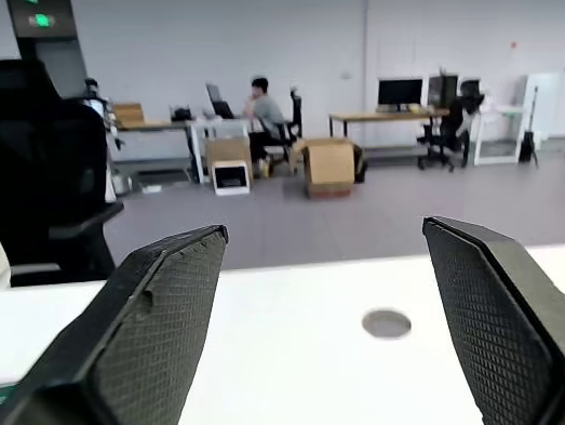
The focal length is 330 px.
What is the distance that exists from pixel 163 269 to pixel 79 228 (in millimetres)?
947

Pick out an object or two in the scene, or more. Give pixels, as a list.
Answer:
- black office chair [31,178]
- grey floor [430,209]

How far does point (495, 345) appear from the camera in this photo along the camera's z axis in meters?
0.06

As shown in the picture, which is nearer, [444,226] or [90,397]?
[90,397]

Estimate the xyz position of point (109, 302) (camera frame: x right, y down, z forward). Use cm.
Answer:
(-3.1, 1.6, 6.1)

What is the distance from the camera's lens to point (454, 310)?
0.08 meters

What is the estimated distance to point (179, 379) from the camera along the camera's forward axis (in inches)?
2.85

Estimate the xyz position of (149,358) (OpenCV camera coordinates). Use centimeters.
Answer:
(-2.4, 2.7, 6.1)

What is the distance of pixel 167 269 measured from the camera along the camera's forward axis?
0.07 metres

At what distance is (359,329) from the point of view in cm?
35.4

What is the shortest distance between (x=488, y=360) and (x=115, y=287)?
0.07 meters

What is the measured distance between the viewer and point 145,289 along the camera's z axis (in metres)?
0.06

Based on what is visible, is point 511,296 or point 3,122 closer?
point 511,296

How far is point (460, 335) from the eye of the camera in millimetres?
74

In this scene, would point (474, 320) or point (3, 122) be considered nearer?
point (474, 320)

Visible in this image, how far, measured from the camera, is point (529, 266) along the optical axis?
6.1cm

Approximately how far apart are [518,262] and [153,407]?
0.246 feet
